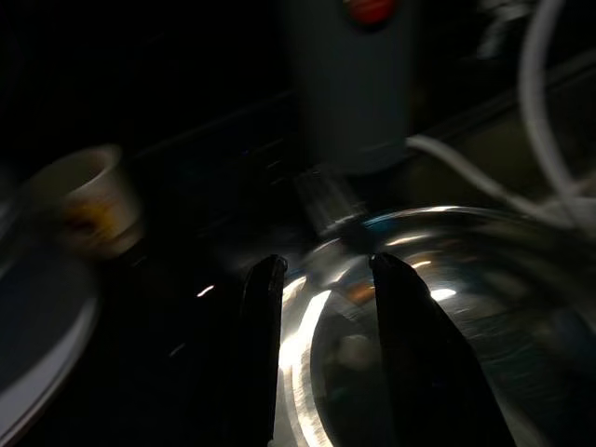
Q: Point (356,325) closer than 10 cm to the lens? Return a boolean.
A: False
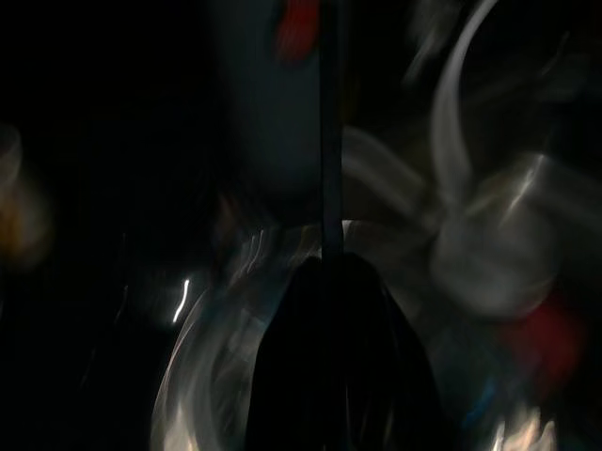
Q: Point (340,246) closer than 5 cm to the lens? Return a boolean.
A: False
